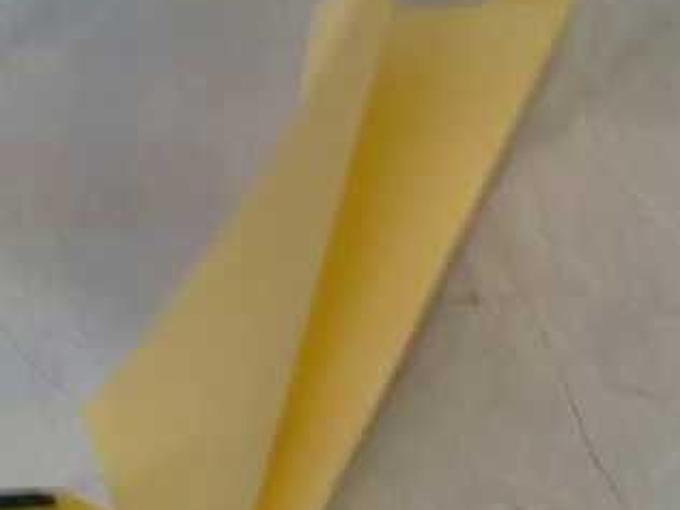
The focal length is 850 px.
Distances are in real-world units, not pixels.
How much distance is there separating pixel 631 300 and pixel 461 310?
1.61 inches

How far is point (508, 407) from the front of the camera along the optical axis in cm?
18.3

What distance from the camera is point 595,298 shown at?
0.549ft

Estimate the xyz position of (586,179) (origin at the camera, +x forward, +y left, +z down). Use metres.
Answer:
(0.168, -0.049, -0.015)

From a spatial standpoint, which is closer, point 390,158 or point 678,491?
point 678,491

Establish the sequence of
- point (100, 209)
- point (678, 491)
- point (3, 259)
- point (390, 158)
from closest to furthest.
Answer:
point (678, 491) → point (390, 158) → point (100, 209) → point (3, 259)

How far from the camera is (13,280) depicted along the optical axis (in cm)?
36.0

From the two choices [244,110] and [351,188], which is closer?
[351,188]

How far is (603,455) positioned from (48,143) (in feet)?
0.81

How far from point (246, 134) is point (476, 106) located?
0.265 ft

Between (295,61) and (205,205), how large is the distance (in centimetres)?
5.7

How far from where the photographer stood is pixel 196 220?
26.2 cm

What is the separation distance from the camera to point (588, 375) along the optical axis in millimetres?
169

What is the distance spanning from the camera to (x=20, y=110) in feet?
1.14

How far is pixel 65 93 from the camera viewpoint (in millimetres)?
319

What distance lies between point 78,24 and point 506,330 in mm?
208

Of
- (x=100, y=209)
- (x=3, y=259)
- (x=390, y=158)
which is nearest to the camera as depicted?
(x=390, y=158)

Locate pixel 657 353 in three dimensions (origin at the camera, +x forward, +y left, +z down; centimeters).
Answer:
(15.8, -6.0, 1.9)

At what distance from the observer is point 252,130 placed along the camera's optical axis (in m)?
0.24

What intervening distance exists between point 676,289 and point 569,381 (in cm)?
3.0

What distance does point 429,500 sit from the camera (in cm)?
20.0

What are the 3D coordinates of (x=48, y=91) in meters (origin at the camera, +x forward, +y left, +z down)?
(0.329, 0.113, -0.063)

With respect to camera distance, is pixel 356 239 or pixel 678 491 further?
pixel 356 239
